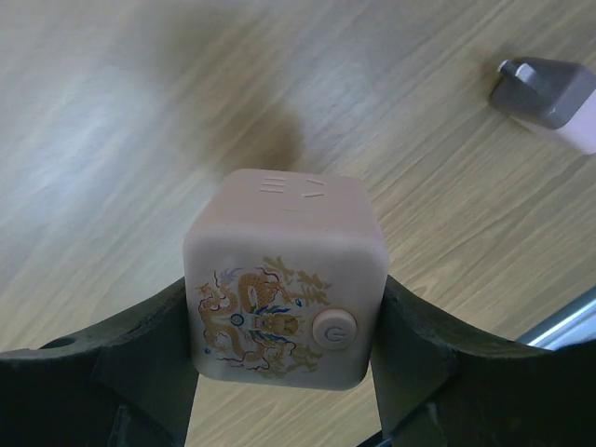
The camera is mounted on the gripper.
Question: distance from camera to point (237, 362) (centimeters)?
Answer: ~11.3 cm

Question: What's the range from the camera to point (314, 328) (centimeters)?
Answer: ~10.6 cm

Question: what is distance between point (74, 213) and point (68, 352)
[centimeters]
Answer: ~13.9 cm

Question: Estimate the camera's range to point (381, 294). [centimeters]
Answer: ~10.5 cm

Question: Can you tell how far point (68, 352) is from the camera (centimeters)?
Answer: ~6.7 cm

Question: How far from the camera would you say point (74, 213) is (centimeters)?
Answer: ~18.3 cm

